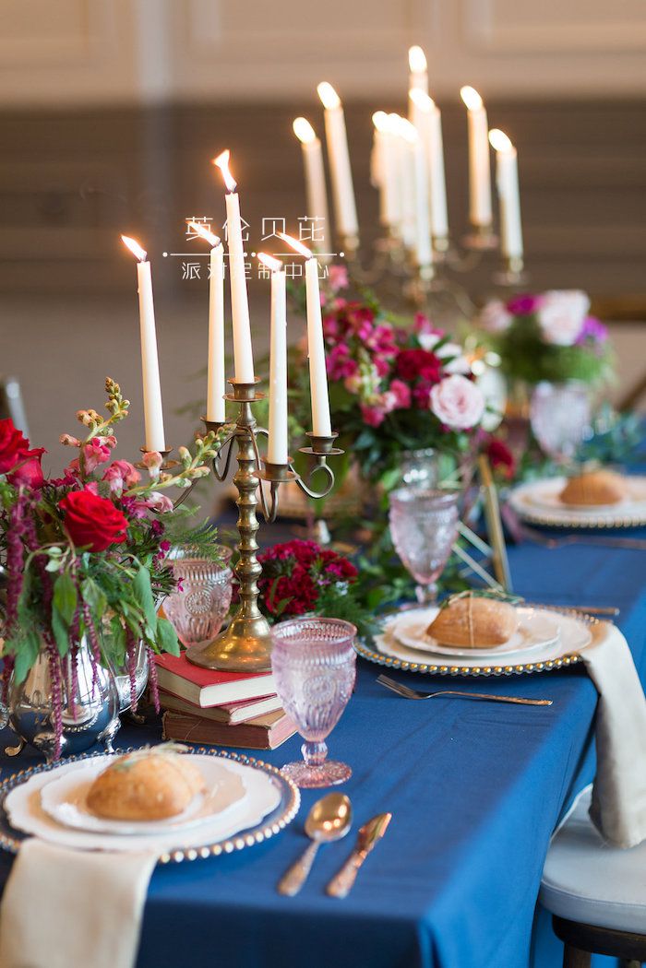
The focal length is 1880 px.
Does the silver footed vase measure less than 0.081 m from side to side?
no

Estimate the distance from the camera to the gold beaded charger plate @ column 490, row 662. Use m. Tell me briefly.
Its depth is about 2.45 m.

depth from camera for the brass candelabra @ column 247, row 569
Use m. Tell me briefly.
That's 2.29 m.

